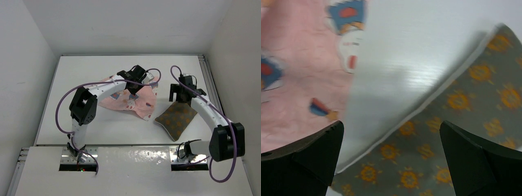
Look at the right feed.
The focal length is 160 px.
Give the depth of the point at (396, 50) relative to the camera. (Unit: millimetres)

The depth is 267 millimetres.

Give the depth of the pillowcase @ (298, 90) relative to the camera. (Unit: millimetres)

The depth is 276 millimetres.

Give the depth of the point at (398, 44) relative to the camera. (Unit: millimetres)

The depth is 266 millimetres.

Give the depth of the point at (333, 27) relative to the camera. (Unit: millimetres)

The depth is 267 millimetres.

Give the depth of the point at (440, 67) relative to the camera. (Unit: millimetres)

The depth is 269 millimetres.

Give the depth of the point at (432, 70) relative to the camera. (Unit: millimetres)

The depth is 270 millimetres.

